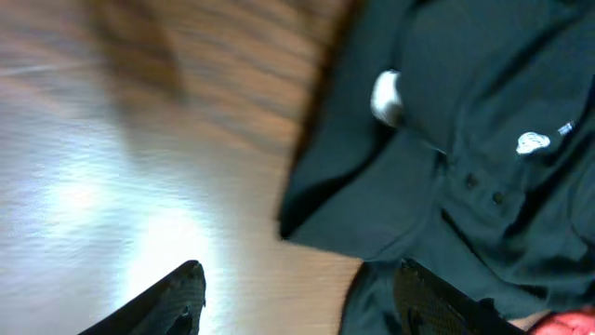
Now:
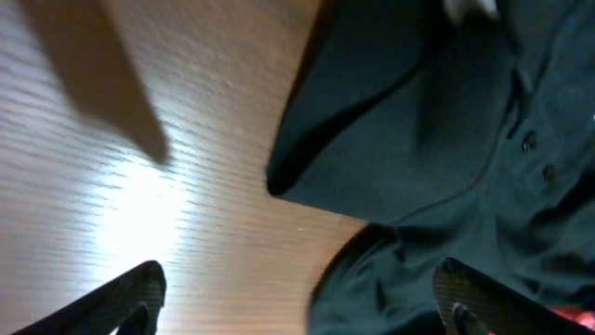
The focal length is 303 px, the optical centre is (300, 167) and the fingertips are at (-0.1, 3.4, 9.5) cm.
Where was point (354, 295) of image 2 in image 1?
[370, 326]
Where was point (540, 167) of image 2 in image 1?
[489, 195]
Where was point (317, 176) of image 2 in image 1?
[316, 223]
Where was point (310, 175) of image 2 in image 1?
[311, 223]
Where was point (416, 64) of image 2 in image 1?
[372, 152]
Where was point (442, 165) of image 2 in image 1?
[401, 210]
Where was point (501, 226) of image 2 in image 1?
[477, 243]
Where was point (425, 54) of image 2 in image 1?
[377, 145]
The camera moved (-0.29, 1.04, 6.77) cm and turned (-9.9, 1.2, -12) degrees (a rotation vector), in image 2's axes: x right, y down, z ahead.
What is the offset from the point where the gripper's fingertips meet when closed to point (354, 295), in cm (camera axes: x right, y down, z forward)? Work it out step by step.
Same point in image 1: (370, 326)
Lens distortion: small, but the parallax is too slight for a reliable depth
Estimated depth ≈ 20.0 cm
Right of the camera = (x − centre x) × depth / focal length = (354 − 300) × 20.0 / 303 = 3.6 cm
Down from the camera = (y − centre y) × depth / focal length = (295 − 167) × 20.0 / 303 = 8.4 cm
From the fingertips = (right, down, depth) − fingertips = (3.6, 8.4, 20.0) − (-0.1, 3.4, 9.5) = (3.7, 5.0, 10.5) cm
Between the fingers? no
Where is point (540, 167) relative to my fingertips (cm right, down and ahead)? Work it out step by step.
Same point in image 1: (489, 195)
Lens distortion: small
Corrected for the turn = (489, 195) rotated by (9.9, -1.2, 12) degrees = (474, 180)
Parallax in x = 474 − 540 = -66 px
Pixels from centre = 474 − 300 = 174 px
Depth = (focal length × move right − pixels from centre × move ahead) / parallax = (303 × (-0.29) − 174 × 6.77) / (-66) = (-87.87 − 1177.98) / (-66) = -1265.85 / (-66) = 19.2 cm
Right of the camera ≈ 15.4 cm
Down from the camera ≈ 0.0 cm
From the fingertips = (right, down, depth) − fingertips = (15.4, 0.0, 19.2) − (-0.1, 3.4, 9.5) = (15.5, -3.4, 9.7) cm
Between the fingers? no
